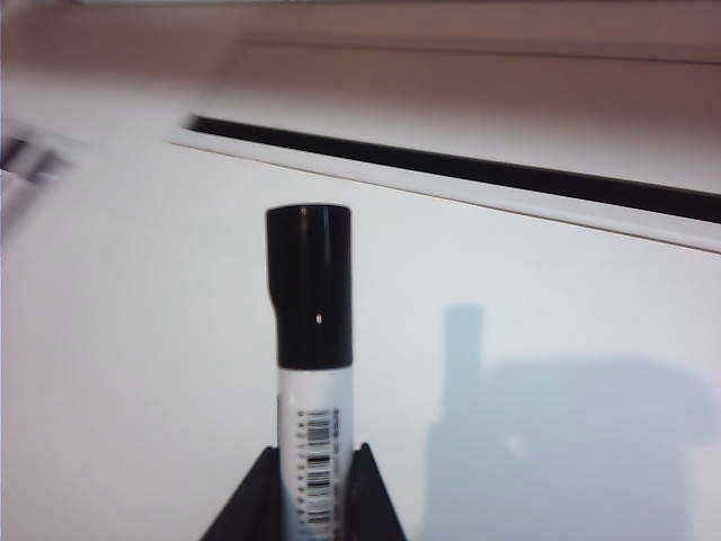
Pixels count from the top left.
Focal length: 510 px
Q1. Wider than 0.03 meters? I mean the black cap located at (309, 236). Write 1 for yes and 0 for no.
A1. 0

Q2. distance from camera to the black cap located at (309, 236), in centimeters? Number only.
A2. 9.7

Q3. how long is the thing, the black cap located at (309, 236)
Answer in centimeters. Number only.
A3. 3.1

